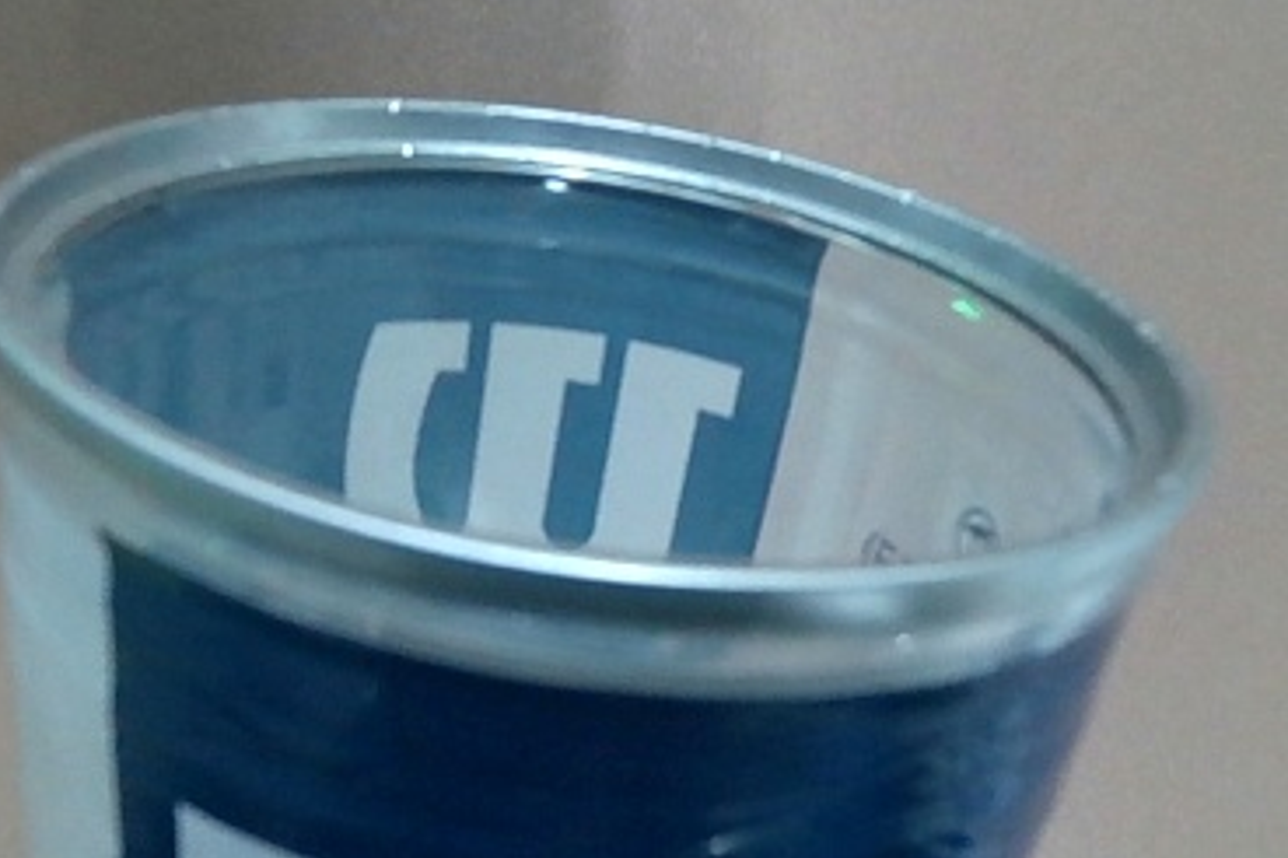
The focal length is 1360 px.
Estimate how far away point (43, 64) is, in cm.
21.1
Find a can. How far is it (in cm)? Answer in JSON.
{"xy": [379, 814], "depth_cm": 9.1}
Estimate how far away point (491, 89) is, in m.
0.217
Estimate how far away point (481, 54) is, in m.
0.217
